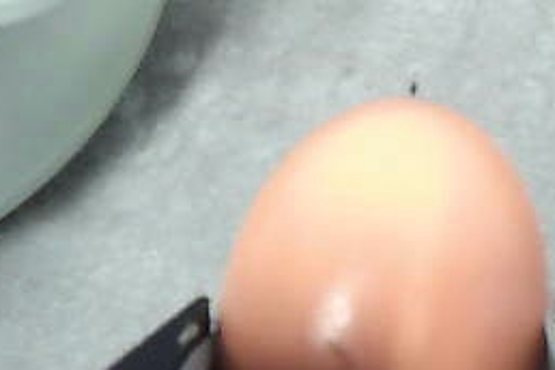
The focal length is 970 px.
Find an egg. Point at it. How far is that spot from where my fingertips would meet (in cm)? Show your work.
Where the fingertips would meet: at (379, 321), depth ≈ 13.4 cm
Egg: at (379, 353), depth ≈ 10.4 cm
Ahead = object depth − fingertip depth = 10.4 − 13.4 = -3.0 cm
Right of the fingertips ≈ 0.0 cm
Down from the fingertips ≈ -0.2 cm
Distance = √(ahead² + right² + down²) = √((-3.0)² + 0.0² + (-0.2)²) = 3.0 cm
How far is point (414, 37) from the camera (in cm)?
34.0
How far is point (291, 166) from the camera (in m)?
0.123
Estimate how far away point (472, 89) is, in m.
0.332
